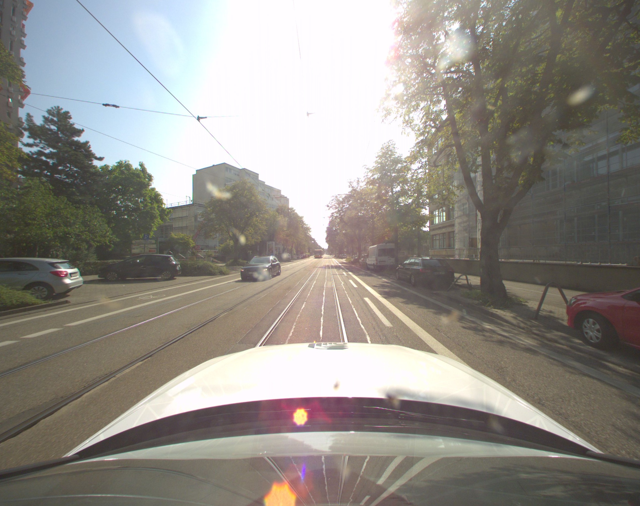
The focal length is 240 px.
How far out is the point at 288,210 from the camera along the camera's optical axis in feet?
204

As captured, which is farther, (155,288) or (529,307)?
(155,288)

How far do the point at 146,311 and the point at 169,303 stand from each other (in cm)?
108

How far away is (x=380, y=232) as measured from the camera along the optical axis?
29.7 m

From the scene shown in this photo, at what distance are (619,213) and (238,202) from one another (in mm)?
34791

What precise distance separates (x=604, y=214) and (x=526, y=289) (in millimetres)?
10999

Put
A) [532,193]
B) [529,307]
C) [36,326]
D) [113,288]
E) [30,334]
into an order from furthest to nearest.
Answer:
[532,193] > [113,288] > [529,307] > [36,326] > [30,334]

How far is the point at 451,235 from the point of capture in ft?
119

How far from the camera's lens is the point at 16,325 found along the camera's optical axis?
535cm

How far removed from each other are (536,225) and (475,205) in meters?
18.7

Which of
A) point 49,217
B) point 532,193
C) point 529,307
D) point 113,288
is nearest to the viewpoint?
point 529,307

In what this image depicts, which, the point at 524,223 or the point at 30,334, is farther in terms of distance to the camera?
the point at 524,223

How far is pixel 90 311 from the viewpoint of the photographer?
6759 mm

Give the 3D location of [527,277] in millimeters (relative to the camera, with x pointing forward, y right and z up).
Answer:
(11056, 9390, -1168)

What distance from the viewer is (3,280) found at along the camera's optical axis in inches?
301

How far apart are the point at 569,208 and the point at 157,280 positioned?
27463 mm

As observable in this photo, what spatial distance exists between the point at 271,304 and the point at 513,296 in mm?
7356

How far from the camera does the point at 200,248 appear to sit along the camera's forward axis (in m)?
45.9

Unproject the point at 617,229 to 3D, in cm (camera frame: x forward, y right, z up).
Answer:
(1501, 1836, 138)

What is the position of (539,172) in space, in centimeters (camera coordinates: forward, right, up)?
(630, 566, 205)

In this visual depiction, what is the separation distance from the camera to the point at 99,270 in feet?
55.2

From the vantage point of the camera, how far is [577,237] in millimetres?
17447

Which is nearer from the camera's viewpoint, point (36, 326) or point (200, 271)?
point (36, 326)
